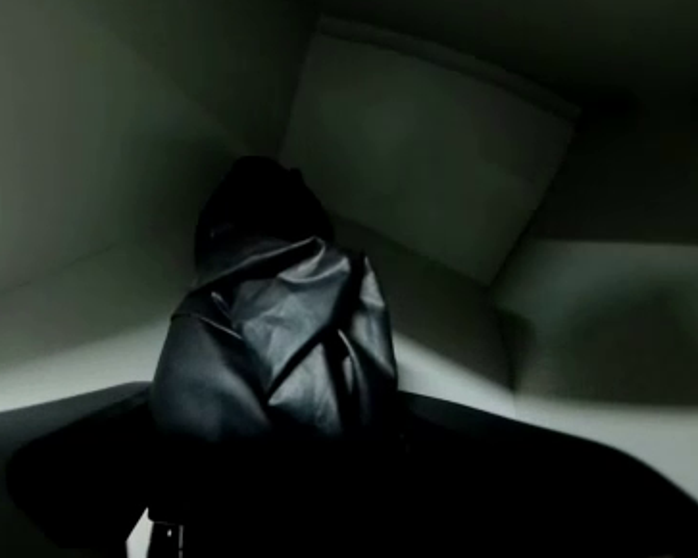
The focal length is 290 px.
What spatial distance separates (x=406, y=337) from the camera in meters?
0.217

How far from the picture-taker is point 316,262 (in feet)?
0.344

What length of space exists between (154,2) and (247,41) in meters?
0.089

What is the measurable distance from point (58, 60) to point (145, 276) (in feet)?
0.420

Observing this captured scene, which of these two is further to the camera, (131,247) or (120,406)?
(131,247)

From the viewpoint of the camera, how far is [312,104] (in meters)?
0.277

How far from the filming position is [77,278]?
11.9 centimetres

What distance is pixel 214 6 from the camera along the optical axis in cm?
12.2

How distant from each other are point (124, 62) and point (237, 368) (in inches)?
6.20

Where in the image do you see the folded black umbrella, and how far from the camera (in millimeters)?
(270, 341), 94 millimeters

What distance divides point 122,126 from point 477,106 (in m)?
0.296

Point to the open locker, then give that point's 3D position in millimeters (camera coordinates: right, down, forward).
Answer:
(29, 129), at (-134, -65, 66)

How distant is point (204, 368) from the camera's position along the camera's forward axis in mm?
84

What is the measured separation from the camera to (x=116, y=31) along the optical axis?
7.9cm

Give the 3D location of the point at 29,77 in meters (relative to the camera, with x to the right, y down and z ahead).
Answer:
(-0.124, -0.083, 0.054)

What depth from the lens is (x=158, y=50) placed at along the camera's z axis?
0.107 meters

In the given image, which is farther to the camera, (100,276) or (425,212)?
(425,212)

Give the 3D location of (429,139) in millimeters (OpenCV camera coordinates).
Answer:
(85, -134, 277)

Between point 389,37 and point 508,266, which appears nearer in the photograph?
point 389,37
